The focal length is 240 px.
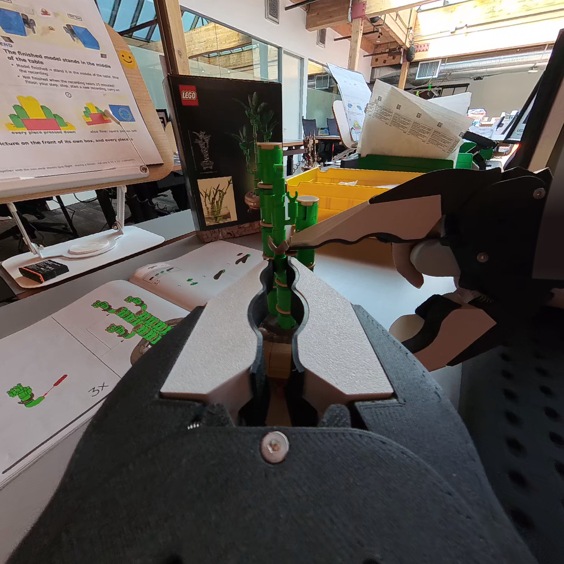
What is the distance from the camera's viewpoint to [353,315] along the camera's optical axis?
0.090 m

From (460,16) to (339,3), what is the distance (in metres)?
2.490

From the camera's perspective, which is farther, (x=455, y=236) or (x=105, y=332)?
(x=105, y=332)

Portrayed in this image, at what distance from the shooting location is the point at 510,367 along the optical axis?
0.205 metres

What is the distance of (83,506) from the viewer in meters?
0.043

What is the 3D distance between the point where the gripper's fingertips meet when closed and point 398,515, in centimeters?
12.6

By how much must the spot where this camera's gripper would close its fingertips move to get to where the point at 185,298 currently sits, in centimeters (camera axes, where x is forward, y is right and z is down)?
(16.0, -12.7, 3.7)

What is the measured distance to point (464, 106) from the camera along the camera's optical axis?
0.593m

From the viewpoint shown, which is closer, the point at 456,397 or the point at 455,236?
the point at 455,236

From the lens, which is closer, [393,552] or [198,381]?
[393,552]

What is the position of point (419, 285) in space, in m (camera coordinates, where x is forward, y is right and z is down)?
(0.199, 0.116, 0.003)

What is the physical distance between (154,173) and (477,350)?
0.502 meters

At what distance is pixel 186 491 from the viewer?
44mm

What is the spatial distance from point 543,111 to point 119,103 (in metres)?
0.704

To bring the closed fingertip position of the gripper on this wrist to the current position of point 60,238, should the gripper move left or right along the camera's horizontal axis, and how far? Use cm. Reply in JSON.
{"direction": "left", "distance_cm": 212.3}

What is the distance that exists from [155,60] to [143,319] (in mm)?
4772

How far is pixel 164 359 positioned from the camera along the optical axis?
0.074m

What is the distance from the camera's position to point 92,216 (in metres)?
2.841

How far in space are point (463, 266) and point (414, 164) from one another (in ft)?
2.219

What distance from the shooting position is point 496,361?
21.0 centimetres

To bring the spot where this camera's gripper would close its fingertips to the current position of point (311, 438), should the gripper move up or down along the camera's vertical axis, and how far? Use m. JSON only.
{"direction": "down", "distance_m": 0.048}

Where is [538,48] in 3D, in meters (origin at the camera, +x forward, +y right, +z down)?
(4.745, 5.151, -4.685)

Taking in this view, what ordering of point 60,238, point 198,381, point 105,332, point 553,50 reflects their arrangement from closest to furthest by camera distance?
point 198,381 < point 105,332 < point 553,50 < point 60,238

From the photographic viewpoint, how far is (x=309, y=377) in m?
0.069

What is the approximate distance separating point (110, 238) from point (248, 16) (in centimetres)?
612.9

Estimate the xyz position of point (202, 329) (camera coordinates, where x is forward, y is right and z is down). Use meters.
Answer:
(0.085, -0.028, 0.017)

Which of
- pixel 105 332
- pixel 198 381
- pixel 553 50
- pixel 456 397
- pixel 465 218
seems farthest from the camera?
pixel 553 50
